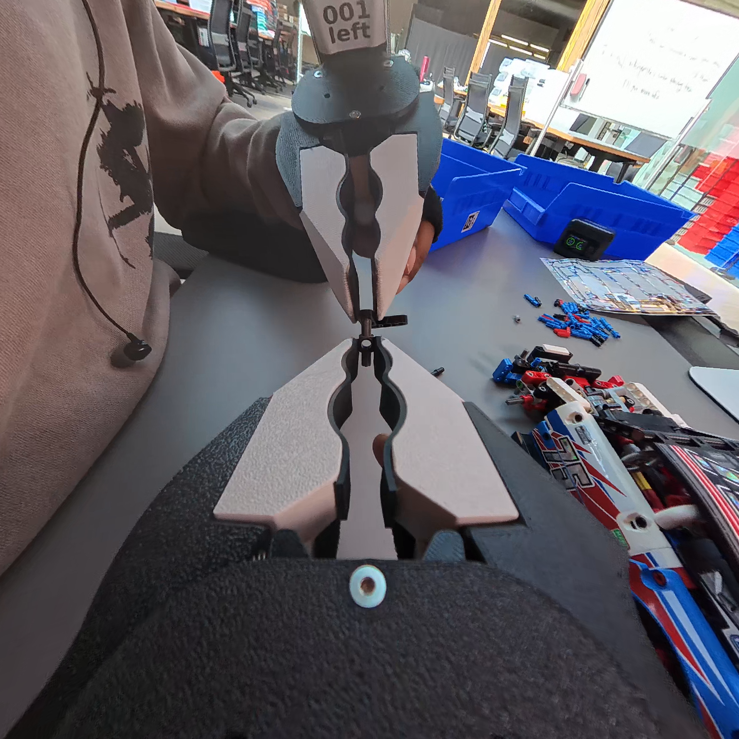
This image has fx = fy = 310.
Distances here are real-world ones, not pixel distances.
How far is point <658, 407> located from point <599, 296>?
Somewhere around 288 mm.

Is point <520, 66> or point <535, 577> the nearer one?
Point <535, 577> is nearer.

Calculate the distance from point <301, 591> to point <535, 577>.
My estimate is 40 mm.

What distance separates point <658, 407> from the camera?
The depth is 223 mm.

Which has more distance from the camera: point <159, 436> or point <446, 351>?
Point <446, 351> is the farther one.

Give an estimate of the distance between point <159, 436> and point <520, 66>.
Approximately 5549 mm.

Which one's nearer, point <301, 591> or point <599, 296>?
Going with point <301, 591>.

